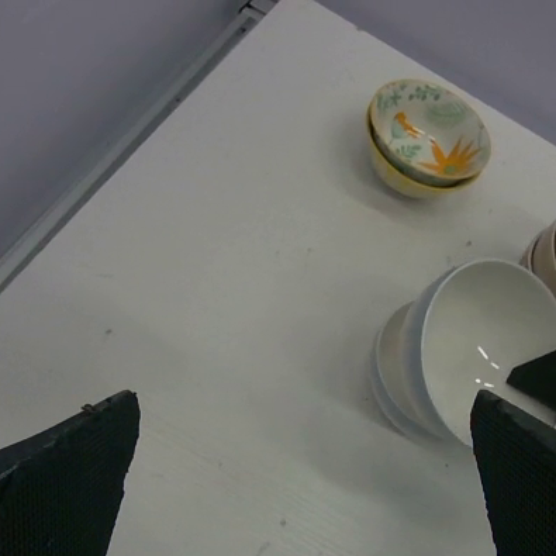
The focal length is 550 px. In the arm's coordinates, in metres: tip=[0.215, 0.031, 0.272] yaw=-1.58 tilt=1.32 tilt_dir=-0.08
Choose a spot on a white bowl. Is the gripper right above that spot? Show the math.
White bowl: pixel (490, 317)
Spot straight below the gripper: (213, 546)
Error right in the image ≈ 0.168 m
Error up in the image ≈ 0.143 m
Image right, in the arm's axes = (cos(yaw), sin(yaw)) = (cos(-1.58), sin(-1.58)) = (-0.009, -1.000)
Image up, in the arm's axes = (-sin(yaw), cos(yaw)) = (1.000, -0.009)
Move = error right · image right + error up · image up = 0.168 · (-0.009, -1.000) + 0.143 · (1.000, -0.009) = (0.141, -0.169) m
New position = tip + move = (0.215, 0.031) + (0.141, -0.169) = (0.356, -0.138) m
Distance to move = √(0.141² + (-0.169)²) = 0.220 m
Lined up (within 0.02 m)? 0.220 ≥ 0.02, so no
